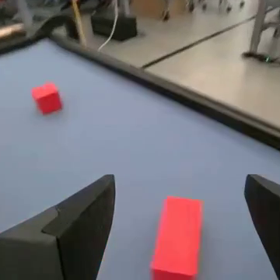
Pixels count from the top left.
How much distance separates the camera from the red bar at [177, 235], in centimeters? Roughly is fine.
18 centimeters
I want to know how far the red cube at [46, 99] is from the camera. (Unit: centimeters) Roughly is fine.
34 centimeters
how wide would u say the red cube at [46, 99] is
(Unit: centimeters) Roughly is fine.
3 centimeters
